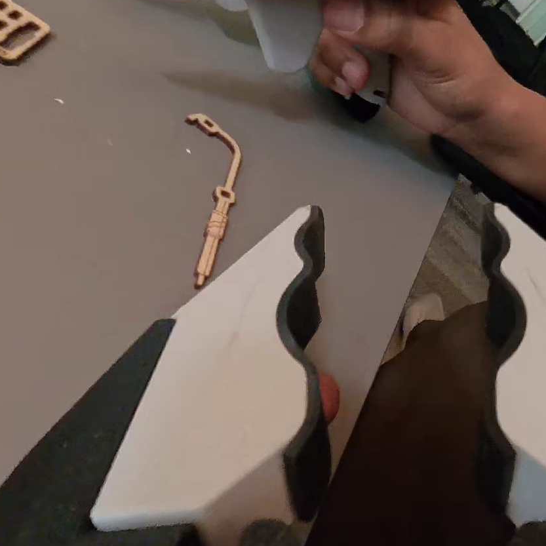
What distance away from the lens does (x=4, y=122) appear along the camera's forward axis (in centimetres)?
18.4

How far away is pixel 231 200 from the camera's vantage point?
0.212m

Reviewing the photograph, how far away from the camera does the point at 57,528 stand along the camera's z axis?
7.0cm

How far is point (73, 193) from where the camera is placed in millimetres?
181

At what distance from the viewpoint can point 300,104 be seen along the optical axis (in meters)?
0.288

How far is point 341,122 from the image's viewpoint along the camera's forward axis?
30.3cm

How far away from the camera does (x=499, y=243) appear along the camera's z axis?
0.361 feet
